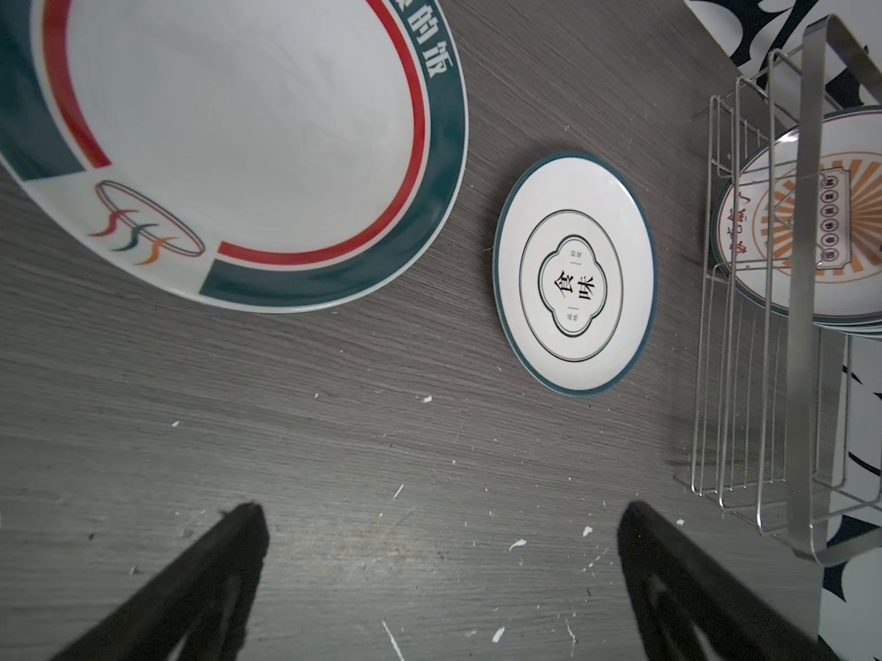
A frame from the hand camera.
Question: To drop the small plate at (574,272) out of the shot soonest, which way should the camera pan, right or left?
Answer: left

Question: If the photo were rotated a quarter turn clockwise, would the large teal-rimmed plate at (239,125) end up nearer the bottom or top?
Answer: top

